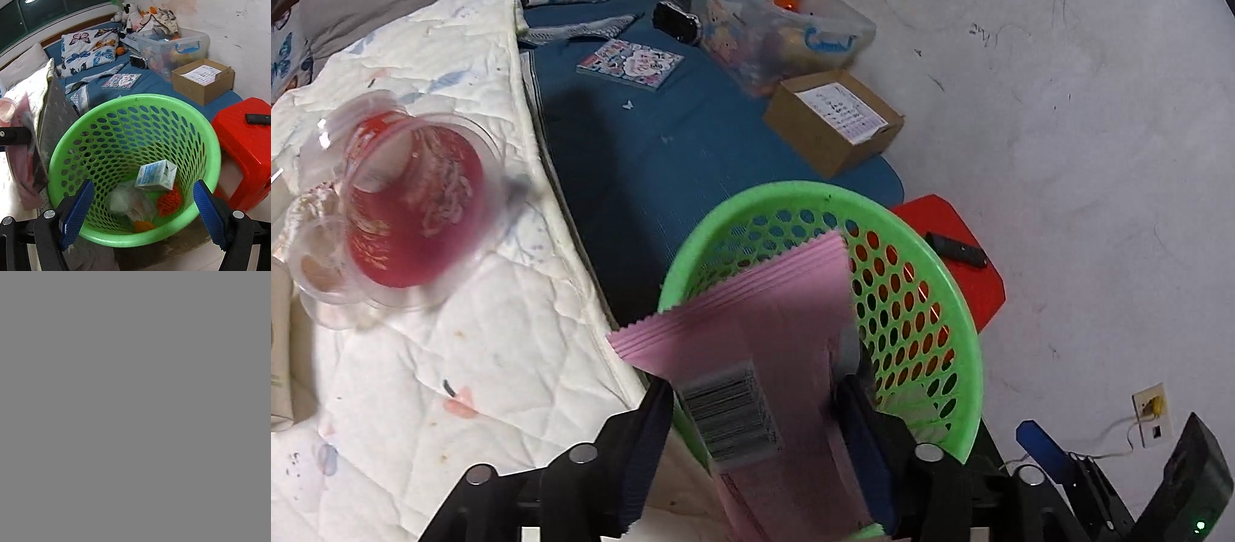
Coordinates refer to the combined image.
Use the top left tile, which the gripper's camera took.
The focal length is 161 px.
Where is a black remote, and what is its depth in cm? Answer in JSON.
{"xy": [264, 119], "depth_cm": 41.8}
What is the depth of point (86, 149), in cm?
31.8
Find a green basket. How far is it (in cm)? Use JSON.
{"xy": [90, 138], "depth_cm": 32.7}
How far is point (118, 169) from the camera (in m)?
0.417
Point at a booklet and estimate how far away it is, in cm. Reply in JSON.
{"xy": [121, 80], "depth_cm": 94.9}
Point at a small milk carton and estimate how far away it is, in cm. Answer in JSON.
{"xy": [156, 174], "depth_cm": 36.5}
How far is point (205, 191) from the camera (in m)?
0.095
